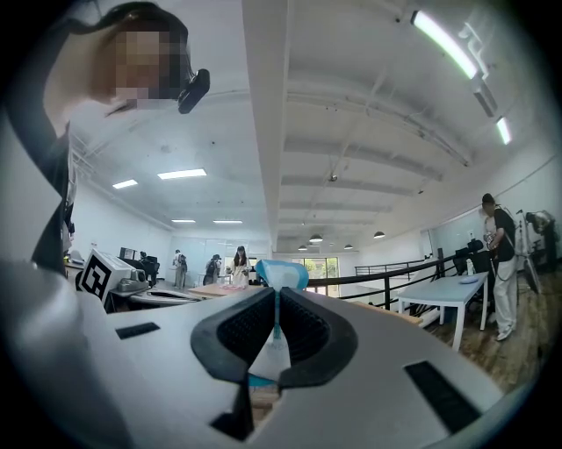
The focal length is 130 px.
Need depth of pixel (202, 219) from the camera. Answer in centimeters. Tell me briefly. Pixel (202, 219) has a depth from the camera of 634.0 cm.
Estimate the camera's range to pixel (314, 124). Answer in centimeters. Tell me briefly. Relative to the camera, pixel (314, 124) sits at a depth of 228.5 cm.
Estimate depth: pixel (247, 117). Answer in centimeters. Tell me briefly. Pixel (247, 117) lies at roughly 215.2 cm from the camera.
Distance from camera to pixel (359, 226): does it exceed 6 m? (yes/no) yes
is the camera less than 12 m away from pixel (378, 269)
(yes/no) yes
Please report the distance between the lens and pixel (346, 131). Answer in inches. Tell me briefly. From where the picture was taken, pixel (346, 131) is about 92.8 in away.
